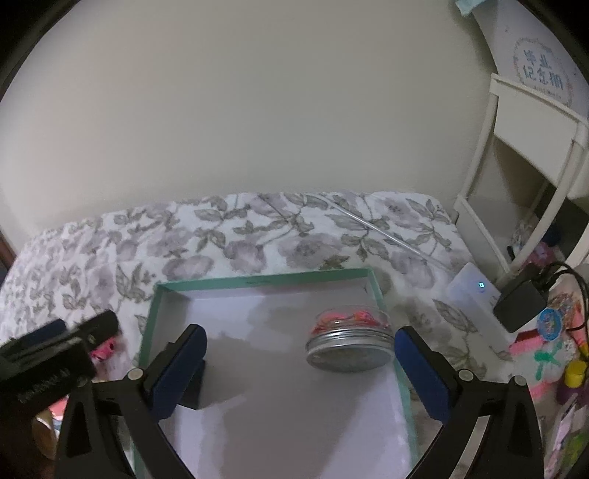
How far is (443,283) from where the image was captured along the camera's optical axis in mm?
241

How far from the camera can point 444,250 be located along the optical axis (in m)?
0.278

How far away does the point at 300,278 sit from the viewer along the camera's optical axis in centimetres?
22.4

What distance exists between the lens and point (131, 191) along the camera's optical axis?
1.159 ft

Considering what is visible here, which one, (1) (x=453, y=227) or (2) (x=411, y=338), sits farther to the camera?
(1) (x=453, y=227)

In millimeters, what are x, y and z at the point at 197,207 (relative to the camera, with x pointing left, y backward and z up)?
(169, -345, 88)

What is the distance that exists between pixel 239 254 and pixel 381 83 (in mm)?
323

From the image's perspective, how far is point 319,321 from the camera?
0.553 feet

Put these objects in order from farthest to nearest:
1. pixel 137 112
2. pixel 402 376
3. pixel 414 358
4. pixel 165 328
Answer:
pixel 137 112, pixel 165 328, pixel 402 376, pixel 414 358

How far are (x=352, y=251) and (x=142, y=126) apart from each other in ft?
1.316

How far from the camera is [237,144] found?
0.315 meters

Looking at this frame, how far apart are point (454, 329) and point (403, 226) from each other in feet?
0.554

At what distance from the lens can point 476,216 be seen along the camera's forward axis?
32.2cm

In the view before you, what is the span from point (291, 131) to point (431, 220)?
26.3 cm

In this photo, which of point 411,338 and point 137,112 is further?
point 137,112

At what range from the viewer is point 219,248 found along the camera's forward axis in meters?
0.284

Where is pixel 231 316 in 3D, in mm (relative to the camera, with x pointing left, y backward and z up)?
(68, -218, -58)

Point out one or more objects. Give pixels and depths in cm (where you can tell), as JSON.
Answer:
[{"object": "teal-rimmed box", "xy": [257, 280], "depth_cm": 22.1}, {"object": "clear jar", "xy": [349, 341]}]
